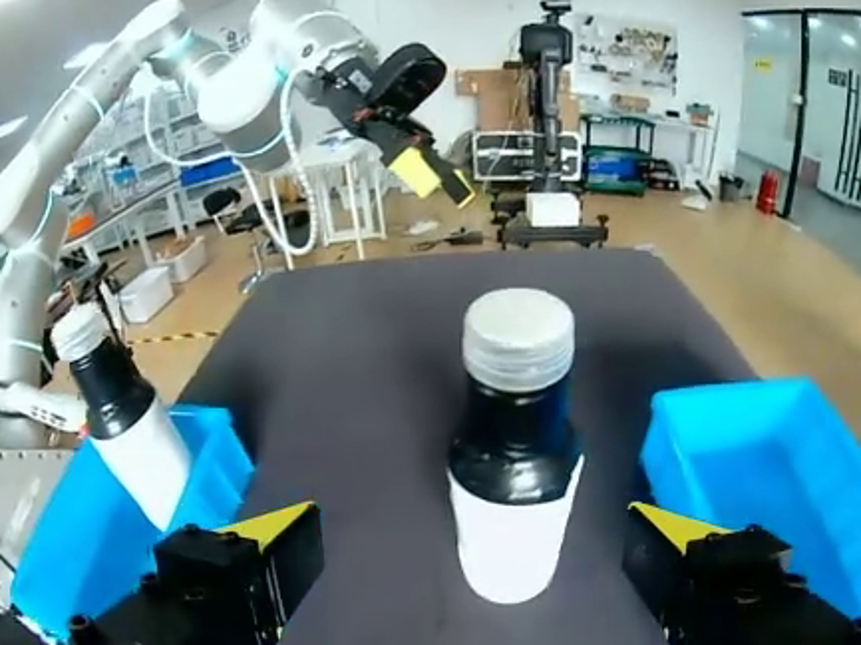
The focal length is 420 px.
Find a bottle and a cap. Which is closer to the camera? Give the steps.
Bottle: at (517, 460), depth: about 16.9 cm
Cap: at (517, 331), depth: about 14.4 cm
Comparison: 14.4 < 16.9
Closer to the camera: cap
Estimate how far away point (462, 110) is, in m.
3.611
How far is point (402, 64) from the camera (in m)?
0.310
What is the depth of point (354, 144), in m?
2.193
